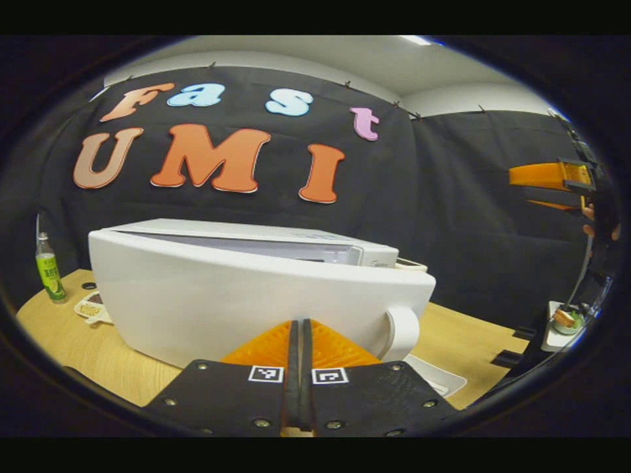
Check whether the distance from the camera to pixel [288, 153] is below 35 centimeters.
no
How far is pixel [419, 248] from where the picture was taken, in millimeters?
1019 millimeters, roughly.
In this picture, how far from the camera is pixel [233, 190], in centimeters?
Depth: 69.1 centimeters.
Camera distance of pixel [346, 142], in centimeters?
About 85.7 centimeters from the camera.
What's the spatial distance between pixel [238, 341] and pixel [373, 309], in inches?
It comes to 4.4 inches.
